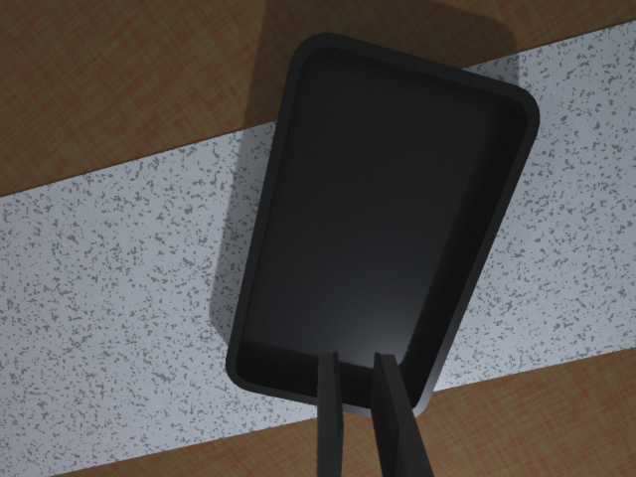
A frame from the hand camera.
Q: What is the distance between the camera and the tray at <374, 218>? Tell me briefly.
A: 24.5 centimetres.
Q: Quick one: depth of point <514, 43>? Tell me briefly.
A: I'd estimate 22.0 centimetres.
Q: How far does point <5, 344> lie from the point of view of this shot? Tell me briefly.
A: It's 27.4 centimetres away.
Q: How far off is point <603, 39> from whoever took this picture? Tell me briefly.
A: Roughly 21.9 centimetres.
Q: Quick one: point <518, 420> nearer the lens than point <256, 26>? Write 1 for yes and 0 for no.
A: 0
Q: How far is point <132, 109> from me, looking through this camera? Tell me briefly.
A: Roughly 22.9 centimetres from the viewpoint.
Q: what depth is point <543, 312> at
Tell me briefly.
A: Somewhere near 26.8 centimetres.
